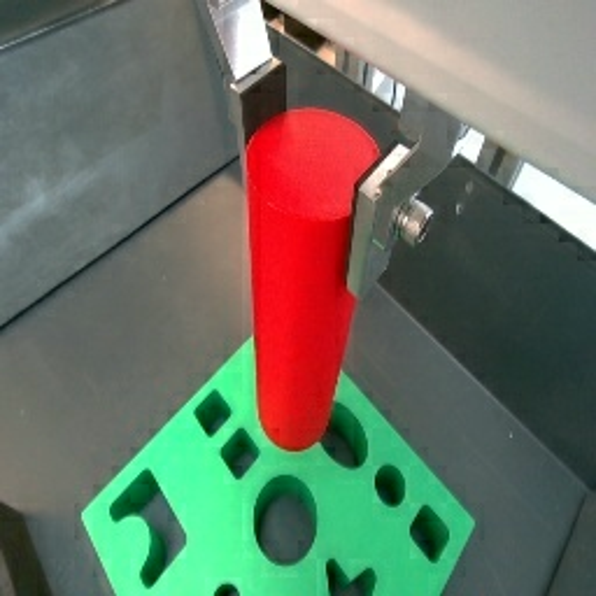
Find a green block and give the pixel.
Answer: (199, 478)
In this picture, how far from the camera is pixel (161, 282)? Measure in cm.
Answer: 46.4 centimetres
